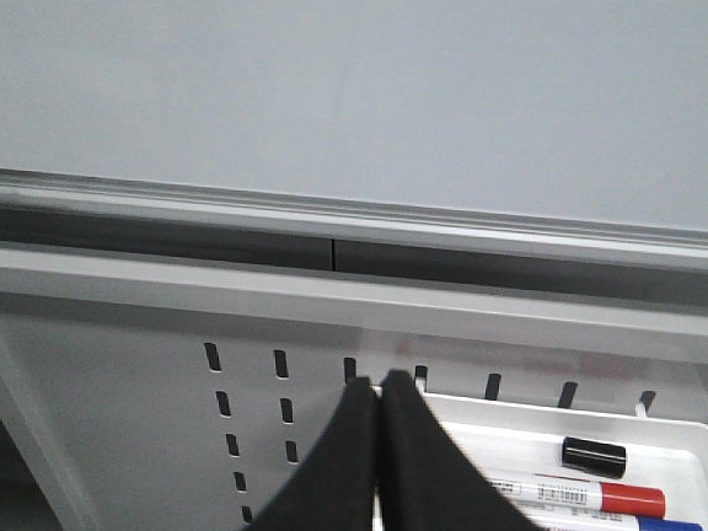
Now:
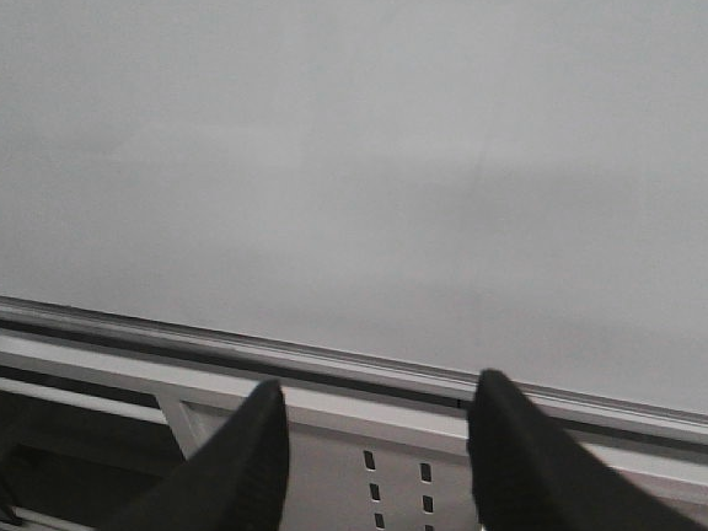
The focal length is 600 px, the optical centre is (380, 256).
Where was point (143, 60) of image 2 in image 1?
out of view
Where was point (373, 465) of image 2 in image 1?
[218, 363]
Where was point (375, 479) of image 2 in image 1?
[222, 385]
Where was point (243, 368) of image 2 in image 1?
[40, 236]
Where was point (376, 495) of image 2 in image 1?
[226, 409]
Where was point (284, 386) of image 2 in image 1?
[95, 257]
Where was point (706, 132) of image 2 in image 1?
out of view
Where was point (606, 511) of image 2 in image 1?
on the gripper
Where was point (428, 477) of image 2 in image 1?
[284, 370]
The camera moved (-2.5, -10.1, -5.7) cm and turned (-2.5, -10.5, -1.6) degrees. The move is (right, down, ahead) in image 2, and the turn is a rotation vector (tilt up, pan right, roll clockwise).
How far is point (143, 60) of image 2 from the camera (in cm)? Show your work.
Same point in image 1: out of view, so can't triangulate
Estimated depth ≈ 25.6 cm
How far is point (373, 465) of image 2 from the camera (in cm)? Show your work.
Same point in image 1: (218, 363)
Lens distortion: small
Corrected for the turn = (218, 363) rotated by (2.5, 10.5, 1.6) degrees = (330, 330)
Shift in y = 330 - 465 = -135 px
Pixels from centre = 330 - 256 = 74 px
Depth = (focal length × move down - pixels from centre × move ahead) / shift = (600 × (-10.1) - 74 × (-5.7)) / (-135) = (-6060 - (-421.8)) / (-135) = -5638.2 / (-135) = 41.8 cm
